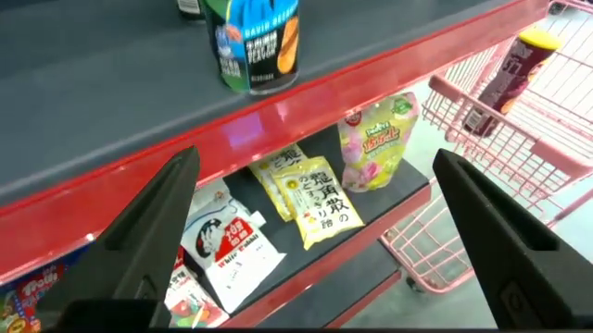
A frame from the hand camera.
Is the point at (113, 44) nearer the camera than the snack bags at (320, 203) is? Yes.
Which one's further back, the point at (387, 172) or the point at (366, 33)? The point at (387, 172).
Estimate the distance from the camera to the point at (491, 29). ~31.9cm.
